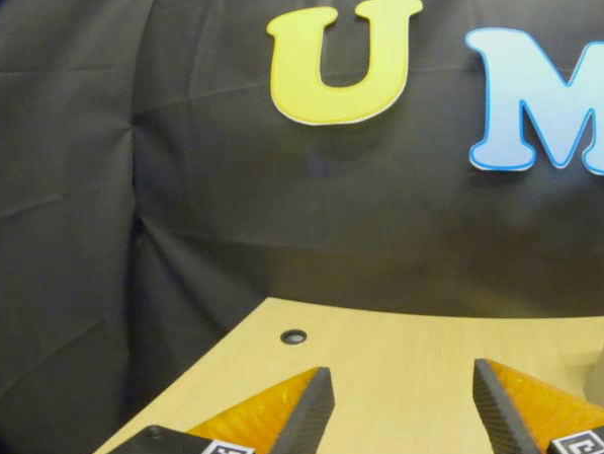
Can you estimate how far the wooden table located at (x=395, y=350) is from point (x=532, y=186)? 48.2 centimeters
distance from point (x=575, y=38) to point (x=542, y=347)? 78.7 centimeters
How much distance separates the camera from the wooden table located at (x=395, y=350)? 60.2 centimeters
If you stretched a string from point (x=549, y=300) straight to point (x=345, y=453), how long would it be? 59.0 centimeters
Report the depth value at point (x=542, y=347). 49.6 centimeters
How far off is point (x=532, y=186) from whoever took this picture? 52.7 centimeters
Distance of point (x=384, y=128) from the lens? 61.4 centimeters
